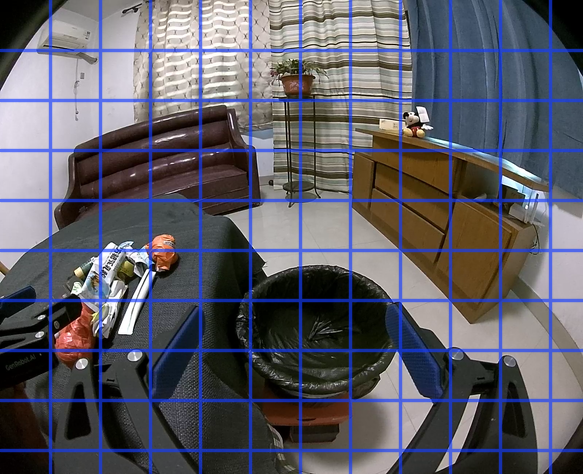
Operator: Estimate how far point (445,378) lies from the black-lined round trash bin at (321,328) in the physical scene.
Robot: About 15.1 inches, straight-line.
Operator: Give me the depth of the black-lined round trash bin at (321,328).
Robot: I'd estimate 16.4 inches.
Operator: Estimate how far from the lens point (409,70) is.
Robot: Looks like 48.4 inches.
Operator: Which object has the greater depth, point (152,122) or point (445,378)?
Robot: Point (152,122) is more distant.
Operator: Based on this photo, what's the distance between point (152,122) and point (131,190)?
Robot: 27.6 inches or so.
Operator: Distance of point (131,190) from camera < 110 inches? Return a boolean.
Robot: True
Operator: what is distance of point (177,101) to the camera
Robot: It's about 65.7 inches away.
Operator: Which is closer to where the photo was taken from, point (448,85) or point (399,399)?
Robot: Should be point (399,399).
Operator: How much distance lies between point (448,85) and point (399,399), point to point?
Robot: I'd say 67.9 inches.
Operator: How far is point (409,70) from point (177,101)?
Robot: Estimated: 85.2 inches.
